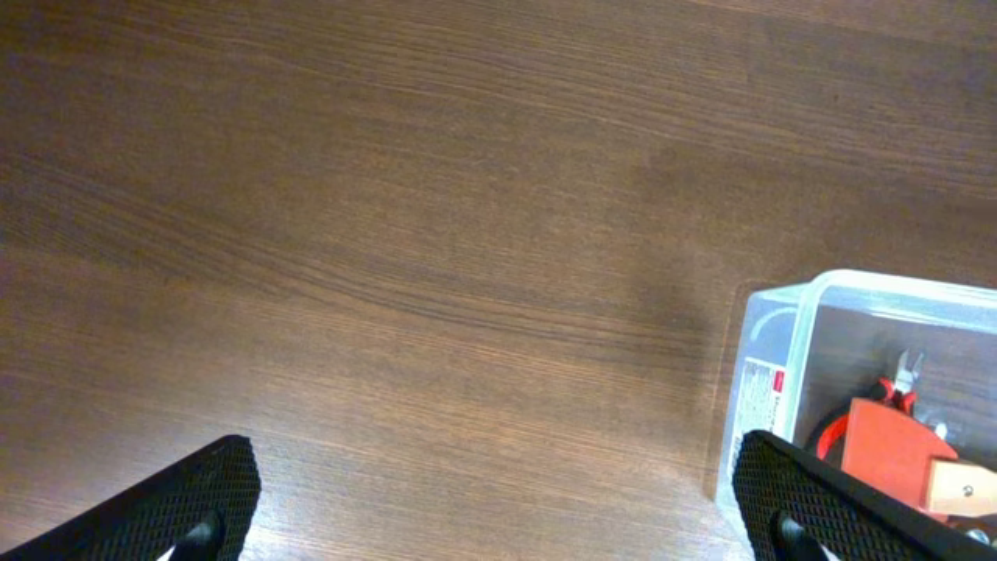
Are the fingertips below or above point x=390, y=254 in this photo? below
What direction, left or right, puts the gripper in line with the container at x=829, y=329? right
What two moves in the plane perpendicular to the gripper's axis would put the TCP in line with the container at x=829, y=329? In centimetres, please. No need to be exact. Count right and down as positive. (24, 12)
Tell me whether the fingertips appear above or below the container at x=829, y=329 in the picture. below
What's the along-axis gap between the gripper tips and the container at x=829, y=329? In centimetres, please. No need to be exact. 24
